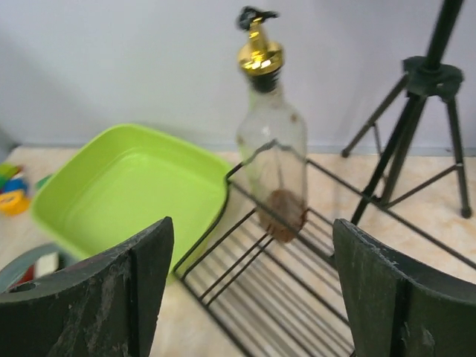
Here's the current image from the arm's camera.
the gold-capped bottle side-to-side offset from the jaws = Right 1.5 cm
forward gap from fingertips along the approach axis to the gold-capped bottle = 13.4 cm
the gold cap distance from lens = 23.1 cm
